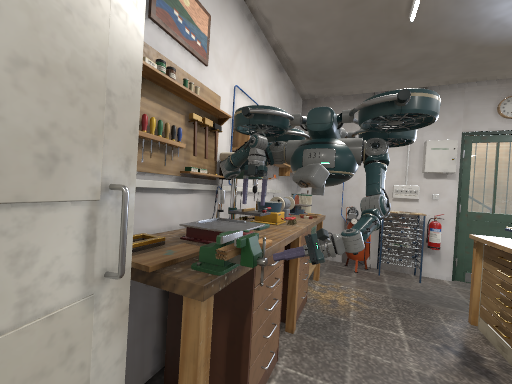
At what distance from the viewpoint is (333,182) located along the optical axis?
94.4 centimetres

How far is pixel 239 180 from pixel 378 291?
86.39 inches

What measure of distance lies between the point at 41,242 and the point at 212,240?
2.572 feet

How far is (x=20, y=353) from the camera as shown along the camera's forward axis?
0.371 meters

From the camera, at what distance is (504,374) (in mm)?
1560

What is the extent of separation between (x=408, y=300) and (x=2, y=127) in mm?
3360

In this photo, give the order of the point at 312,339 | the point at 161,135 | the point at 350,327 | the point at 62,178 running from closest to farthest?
the point at 62,178 → the point at 161,135 → the point at 312,339 → the point at 350,327

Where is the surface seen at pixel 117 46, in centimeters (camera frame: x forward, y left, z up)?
(51.7, 31.0, 32.6)

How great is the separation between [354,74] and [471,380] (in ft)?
11.055

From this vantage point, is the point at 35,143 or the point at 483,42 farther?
the point at 483,42

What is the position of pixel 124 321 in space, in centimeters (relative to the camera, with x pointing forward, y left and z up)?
(58.6, 33.4, -32.9)

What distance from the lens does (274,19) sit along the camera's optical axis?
230.2cm

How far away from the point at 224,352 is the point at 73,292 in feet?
3.112

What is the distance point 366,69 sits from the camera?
122.30 inches

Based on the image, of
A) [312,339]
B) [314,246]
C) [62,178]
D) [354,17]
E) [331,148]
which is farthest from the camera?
[354,17]

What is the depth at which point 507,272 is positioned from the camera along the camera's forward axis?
5.729ft

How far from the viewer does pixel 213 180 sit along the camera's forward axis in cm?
182.0

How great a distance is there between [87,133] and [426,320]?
294.3 cm

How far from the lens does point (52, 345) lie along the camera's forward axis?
417 mm

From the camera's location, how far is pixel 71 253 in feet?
1.462

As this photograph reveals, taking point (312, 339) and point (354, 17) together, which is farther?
point (354, 17)

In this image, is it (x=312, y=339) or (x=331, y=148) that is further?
(x=312, y=339)

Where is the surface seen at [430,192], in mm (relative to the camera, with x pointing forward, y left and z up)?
(3439, -2599, -7)
